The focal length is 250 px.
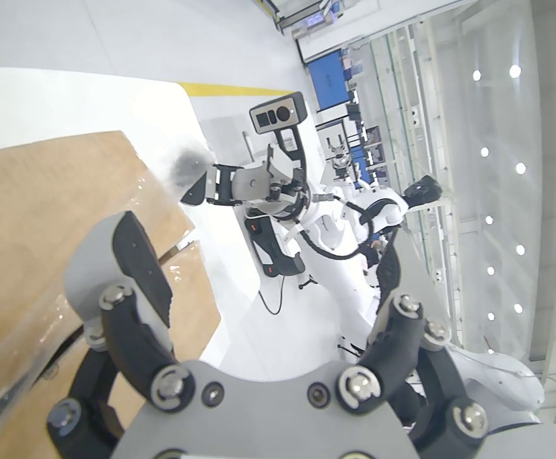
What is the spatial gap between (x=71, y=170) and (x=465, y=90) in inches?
336.75

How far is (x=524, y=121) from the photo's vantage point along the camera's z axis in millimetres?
4958

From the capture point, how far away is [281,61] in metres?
4.62

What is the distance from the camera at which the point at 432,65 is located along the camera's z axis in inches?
241.63

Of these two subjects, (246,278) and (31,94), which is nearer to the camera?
(31,94)

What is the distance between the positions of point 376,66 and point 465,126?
2.82 meters

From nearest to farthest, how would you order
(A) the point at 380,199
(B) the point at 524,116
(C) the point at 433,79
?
(A) the point at 380,199, (B) the point at 524,116, (C) the point at 433,79

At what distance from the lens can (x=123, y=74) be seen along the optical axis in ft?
3.99

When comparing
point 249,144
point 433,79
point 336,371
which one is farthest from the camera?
point 433,79

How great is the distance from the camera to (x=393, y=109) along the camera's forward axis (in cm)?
691.1

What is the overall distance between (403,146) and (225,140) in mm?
6737

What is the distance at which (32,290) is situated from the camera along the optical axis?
13.8 cm

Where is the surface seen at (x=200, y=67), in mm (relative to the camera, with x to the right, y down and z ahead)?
(-643, -1353, 1968)

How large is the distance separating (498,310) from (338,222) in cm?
906.3

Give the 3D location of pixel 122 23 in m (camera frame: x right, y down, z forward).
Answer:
(-0.876, -1.157, 1.254)

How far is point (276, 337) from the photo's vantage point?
2.26 m

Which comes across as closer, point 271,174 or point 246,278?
point 271,174

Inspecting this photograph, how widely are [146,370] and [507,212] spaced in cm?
793.8

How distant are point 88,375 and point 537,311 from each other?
8.53m

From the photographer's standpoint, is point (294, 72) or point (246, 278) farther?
point (294, 72)

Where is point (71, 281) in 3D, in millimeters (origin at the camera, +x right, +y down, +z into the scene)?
(-63, 16, 72)

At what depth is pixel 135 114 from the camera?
438 mm

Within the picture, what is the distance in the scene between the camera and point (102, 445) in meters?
0.06
